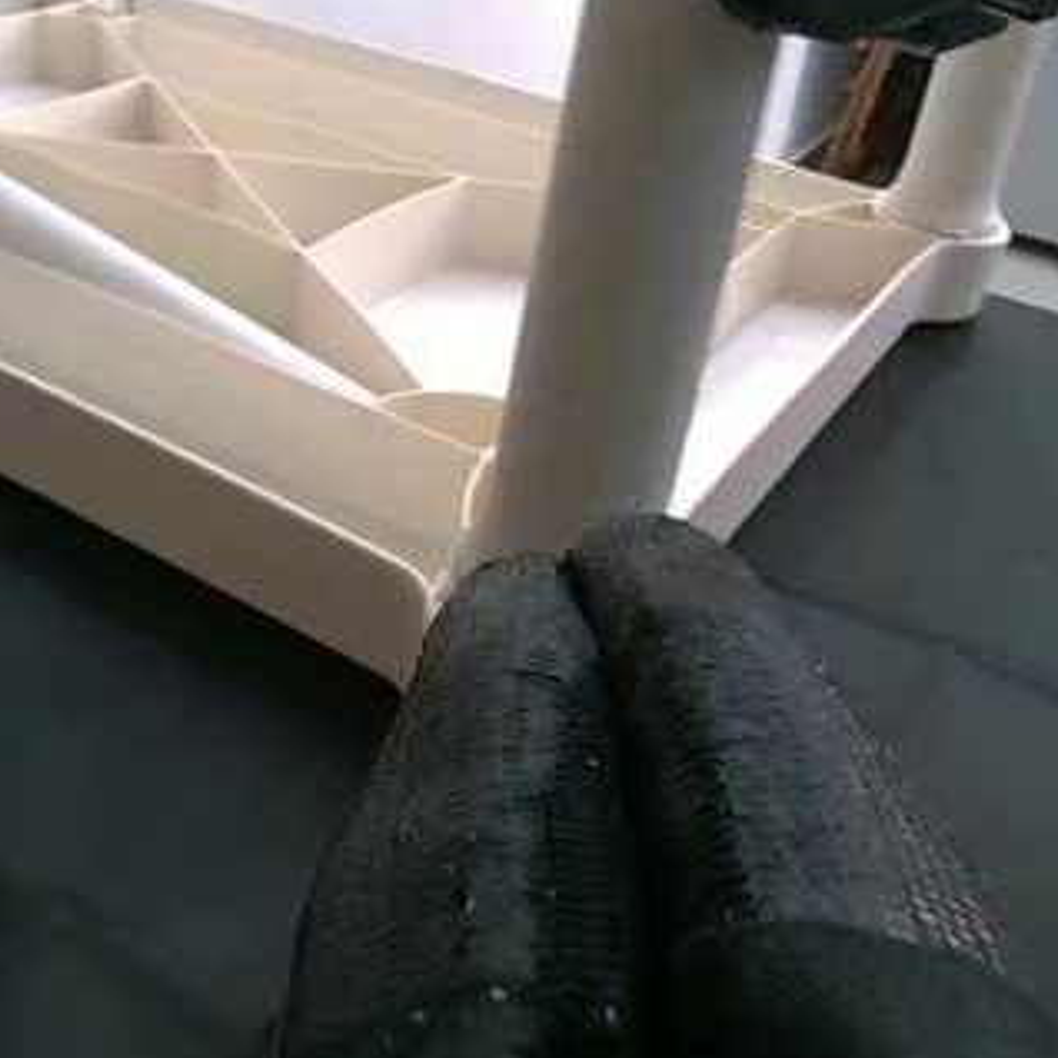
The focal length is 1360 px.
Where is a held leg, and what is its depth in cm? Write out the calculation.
Pixel: (657, 144)
Edge pixels: (570, 82), (755, 124)
Span in the image = √((755 - 570)² + (124 - 82)²) = 190 px
Real span ≈ 3.1 cm
Depth = focal length · real span / span in the image = 1360 · 3.1 / 190 = 22.2 cm
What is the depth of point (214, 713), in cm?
30.7
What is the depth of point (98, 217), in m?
0.448
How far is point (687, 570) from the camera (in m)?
0.083
